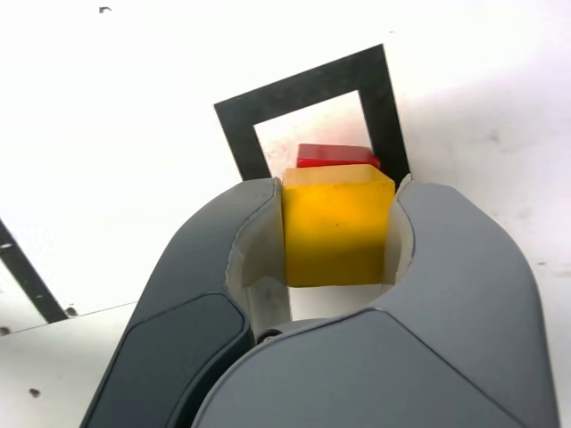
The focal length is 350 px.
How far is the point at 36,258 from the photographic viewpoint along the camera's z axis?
0.25 m

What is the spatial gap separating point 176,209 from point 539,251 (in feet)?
0.77

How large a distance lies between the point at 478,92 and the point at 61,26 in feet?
0.76

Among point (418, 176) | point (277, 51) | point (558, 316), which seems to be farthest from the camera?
point (558, 316)

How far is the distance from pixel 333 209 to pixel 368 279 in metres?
0.03

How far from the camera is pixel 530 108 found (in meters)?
0.19

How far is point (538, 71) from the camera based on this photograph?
0.18m

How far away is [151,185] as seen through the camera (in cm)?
22.0

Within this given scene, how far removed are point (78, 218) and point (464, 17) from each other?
258mm

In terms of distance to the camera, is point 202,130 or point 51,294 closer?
point 202,130

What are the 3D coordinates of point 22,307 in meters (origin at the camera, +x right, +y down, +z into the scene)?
(-0.199, 0.071, 0.264)

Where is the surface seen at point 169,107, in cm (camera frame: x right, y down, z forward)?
(-6.6, -6.2, 20.2)

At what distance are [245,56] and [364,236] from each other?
127 millimetres

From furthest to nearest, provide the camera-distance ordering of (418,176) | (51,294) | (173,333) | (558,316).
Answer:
1. (51,294)
2. (558,316)
3. (418,176)
4. (173,333)

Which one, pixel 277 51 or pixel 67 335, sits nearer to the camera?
pixel 277 51

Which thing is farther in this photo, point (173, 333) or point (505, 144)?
point (505, 144)

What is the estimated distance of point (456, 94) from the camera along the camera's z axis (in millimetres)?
189

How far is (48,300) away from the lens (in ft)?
0.85

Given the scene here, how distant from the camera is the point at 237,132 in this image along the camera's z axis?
0.671ft

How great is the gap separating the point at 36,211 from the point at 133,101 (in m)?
0.11

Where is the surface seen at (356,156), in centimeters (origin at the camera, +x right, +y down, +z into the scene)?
(3.8, -3.0, 17.9)

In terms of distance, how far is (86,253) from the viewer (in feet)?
0.80

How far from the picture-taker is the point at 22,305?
26.4 cm
